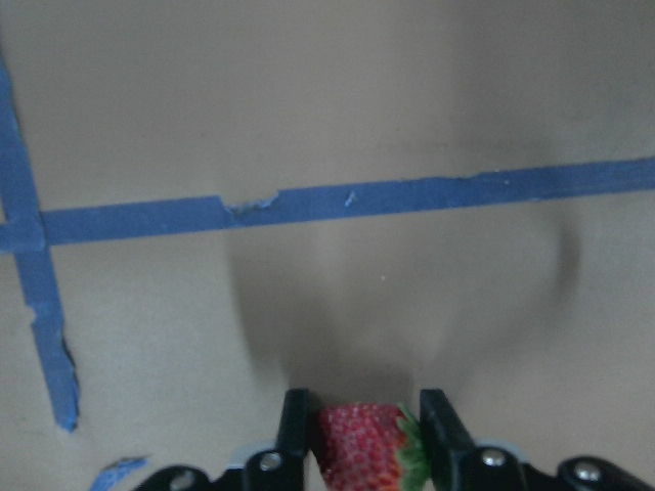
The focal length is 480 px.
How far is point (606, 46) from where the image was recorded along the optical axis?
134 millimetres

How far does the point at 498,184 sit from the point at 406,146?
1.20 inches

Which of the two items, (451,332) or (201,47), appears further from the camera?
(451,332)

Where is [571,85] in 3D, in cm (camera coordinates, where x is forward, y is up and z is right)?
(13.6, 4.7, 7.0)

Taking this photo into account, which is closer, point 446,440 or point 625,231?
point 446,440

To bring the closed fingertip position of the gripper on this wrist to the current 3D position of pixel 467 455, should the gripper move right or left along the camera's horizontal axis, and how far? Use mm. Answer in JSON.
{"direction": "right", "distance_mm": 21}

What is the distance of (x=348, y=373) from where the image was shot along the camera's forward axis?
0.152 m

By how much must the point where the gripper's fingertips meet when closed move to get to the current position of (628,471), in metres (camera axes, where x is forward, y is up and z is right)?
(0.012, -0.024, 0.097)

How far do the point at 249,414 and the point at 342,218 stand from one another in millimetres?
70

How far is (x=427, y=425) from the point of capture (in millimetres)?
142

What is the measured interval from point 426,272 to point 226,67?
82 mm

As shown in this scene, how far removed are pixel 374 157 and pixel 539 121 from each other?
50 mm

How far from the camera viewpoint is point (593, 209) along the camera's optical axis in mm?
146

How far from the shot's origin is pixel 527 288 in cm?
15.1

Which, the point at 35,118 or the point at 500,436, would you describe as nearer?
the point at 35,118

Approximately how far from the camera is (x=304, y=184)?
0.136 m

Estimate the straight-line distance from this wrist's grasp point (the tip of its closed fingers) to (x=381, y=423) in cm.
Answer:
2.9

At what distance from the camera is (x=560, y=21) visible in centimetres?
13.1

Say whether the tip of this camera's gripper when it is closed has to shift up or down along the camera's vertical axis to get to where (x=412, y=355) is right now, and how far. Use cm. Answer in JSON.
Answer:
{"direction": "up", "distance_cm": 2.3}

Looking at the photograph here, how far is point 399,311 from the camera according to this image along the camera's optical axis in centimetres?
14.8

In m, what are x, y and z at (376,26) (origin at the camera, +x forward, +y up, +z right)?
(0.127, 0.059, 0.013)

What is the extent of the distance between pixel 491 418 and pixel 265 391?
0.077 m

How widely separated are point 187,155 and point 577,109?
0.369 ft

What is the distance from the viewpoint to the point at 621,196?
0.479 feet

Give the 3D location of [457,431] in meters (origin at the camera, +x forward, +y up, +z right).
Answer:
(0.127, -0.049, 0.035)
